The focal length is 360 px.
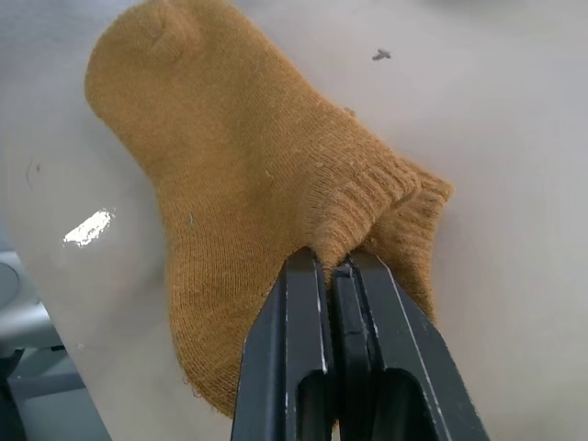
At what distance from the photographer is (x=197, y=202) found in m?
0.123

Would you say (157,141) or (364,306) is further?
(157,141)

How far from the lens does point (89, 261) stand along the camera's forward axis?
14.8 cm

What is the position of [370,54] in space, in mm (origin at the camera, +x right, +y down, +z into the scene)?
(39, -80, 175)

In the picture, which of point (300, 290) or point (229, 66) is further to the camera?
point (229, 66)

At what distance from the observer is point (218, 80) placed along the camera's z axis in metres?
0.140

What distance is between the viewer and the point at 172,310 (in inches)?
4.10

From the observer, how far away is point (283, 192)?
0.110 m

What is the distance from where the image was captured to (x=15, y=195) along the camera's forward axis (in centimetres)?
16.6

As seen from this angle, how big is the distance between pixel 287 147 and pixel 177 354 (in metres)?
0.068

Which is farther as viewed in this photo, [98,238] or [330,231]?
[98,238]

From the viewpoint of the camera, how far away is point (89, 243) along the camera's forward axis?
15.1 cm

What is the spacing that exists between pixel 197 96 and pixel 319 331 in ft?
0.366

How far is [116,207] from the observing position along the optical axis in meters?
0.155

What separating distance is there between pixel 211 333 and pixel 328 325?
42mm

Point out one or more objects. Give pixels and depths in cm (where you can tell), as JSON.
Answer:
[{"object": "mustard sock", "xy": [257, 202], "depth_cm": 11.7}, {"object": "table", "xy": [514, 119]}]

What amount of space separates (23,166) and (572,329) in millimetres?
230

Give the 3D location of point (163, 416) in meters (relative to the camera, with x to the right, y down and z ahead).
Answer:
(-0.042, 0.065, 0.118)
